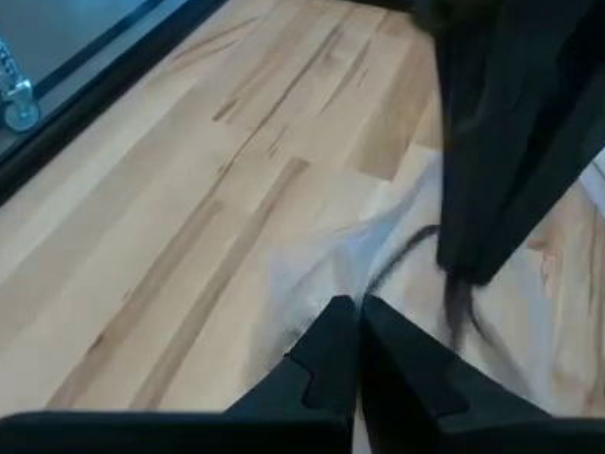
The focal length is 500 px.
Comparing how far the spot at (115, 23) and the spot at (262, 246) are from the camera, the farther is the spot at (115, 23).
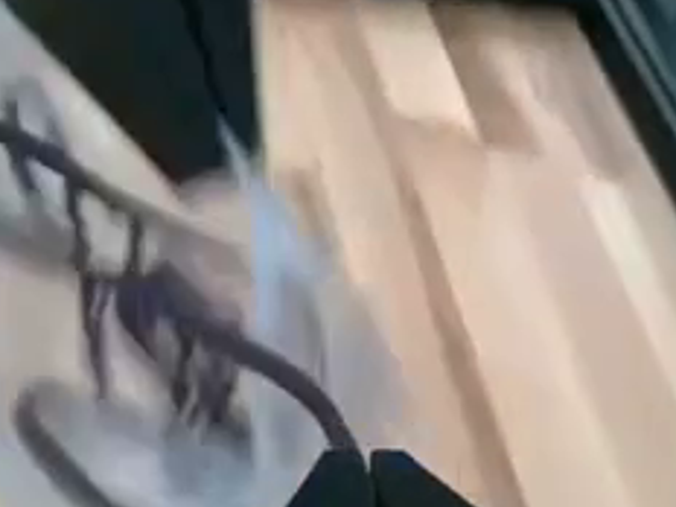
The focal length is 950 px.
Comparing how far the spot at (211, 36) and the spot at (377, 68) are from the camera, the farther is the spot at (377, 68).
